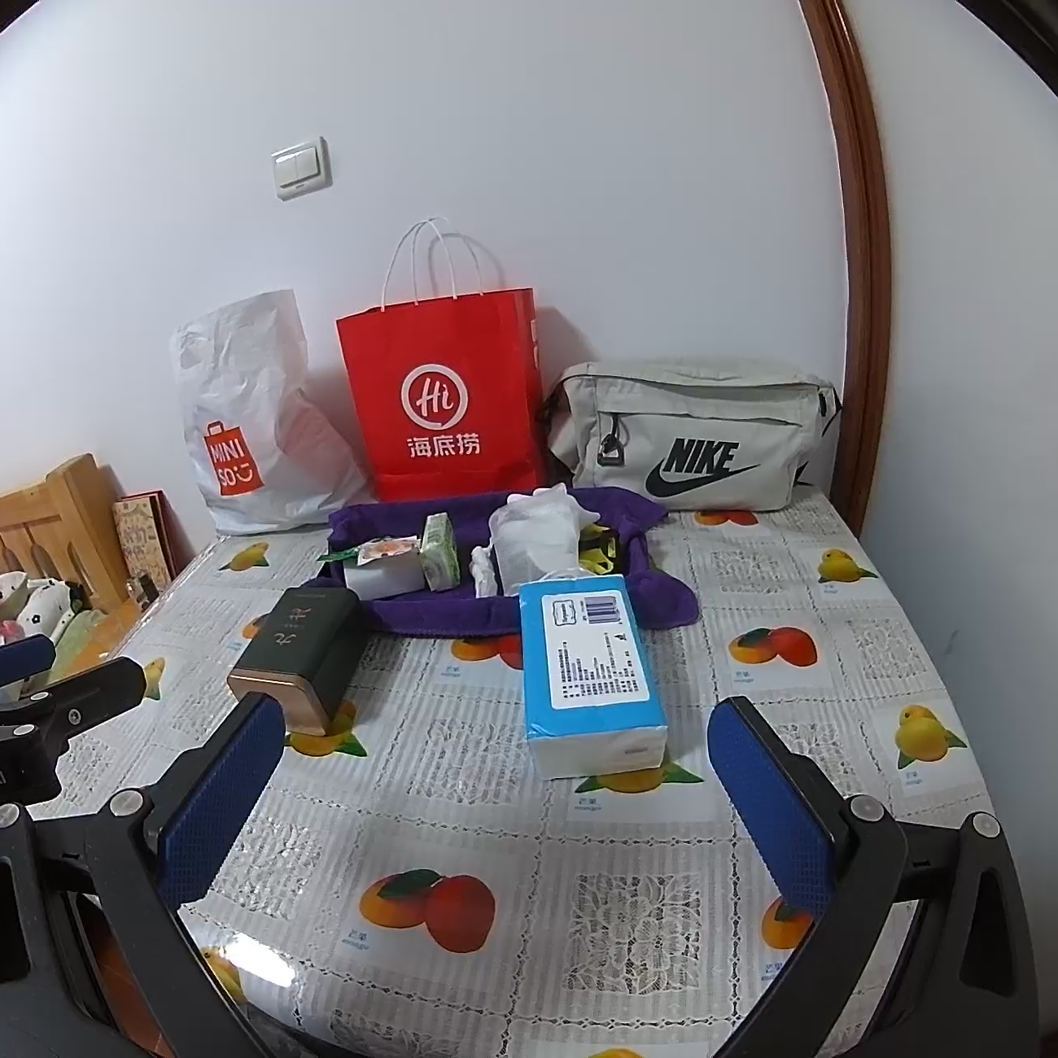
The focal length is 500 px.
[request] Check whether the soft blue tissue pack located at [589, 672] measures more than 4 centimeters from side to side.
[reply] Yes.
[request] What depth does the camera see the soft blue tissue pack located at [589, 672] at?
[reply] About 0.327 meters from the camera.
